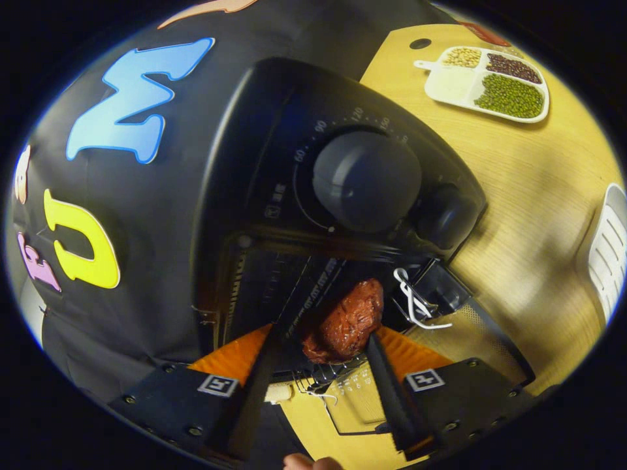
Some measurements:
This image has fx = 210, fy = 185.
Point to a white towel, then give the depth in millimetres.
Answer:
The camera can't see the white towel from here.
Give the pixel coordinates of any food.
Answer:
<345, 323>
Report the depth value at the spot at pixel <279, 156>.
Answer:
By my estimate, the spot at pixel <279, 156> is 55 mm from the camera.
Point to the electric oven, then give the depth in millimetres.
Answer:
<287, 162>, 56 mm
